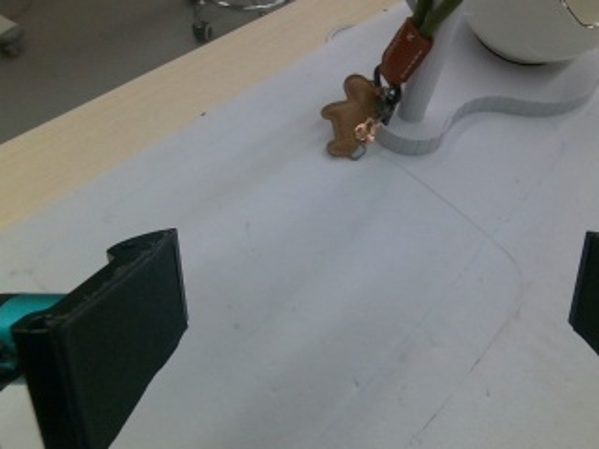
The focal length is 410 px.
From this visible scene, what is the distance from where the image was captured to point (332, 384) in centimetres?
21.1

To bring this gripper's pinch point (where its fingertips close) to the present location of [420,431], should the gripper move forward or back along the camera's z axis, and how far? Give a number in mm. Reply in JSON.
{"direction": "forward", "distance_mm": 88}

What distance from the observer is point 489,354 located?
0.218 metres

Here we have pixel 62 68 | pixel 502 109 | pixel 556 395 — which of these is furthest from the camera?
pixel 62 68

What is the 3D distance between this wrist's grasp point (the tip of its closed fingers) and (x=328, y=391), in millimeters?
125

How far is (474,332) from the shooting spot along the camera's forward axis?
0.225 meters

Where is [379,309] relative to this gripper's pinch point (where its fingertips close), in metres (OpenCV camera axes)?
(0.026, 0.041, 0.118)

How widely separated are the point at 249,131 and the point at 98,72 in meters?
1.150

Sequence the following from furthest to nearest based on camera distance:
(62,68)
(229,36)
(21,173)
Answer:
(62,68) → (229,36) → (21,173)

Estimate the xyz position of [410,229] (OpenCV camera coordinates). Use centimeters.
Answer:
(7.2, 0.3, 25.6)

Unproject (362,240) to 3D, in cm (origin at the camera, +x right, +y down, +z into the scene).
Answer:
(3.9, 1.0, 25.2)

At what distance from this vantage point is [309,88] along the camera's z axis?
314mm

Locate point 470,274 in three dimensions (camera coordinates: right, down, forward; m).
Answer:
(0.106, 0.031, 0.242)

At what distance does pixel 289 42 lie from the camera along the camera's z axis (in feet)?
1.211

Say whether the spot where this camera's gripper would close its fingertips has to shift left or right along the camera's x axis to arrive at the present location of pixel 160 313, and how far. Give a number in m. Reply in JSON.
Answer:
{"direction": "left", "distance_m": 0.045}

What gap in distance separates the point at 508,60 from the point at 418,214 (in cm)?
17.1

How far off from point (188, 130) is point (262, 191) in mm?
73

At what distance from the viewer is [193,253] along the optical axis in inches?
9.68

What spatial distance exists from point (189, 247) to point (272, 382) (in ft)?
0.302

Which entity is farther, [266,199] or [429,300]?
[266,199]

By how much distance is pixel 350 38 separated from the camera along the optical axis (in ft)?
1.132

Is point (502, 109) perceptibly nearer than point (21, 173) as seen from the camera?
No

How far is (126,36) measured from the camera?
130.8 cm

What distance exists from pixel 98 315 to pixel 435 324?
0.203 metres

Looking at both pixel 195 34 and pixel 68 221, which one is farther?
pixel 195 34

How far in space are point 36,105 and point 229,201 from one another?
115.8 cm

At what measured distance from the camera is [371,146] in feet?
0.947
